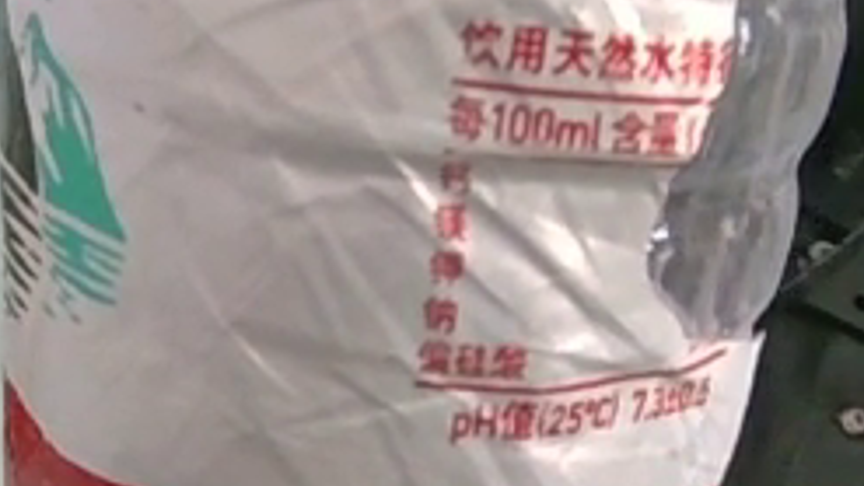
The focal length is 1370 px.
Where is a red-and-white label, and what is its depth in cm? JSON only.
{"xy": [369, 428], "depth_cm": 7.5}
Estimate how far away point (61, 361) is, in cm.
8.1
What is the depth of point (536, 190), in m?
0.071
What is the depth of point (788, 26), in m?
0.074
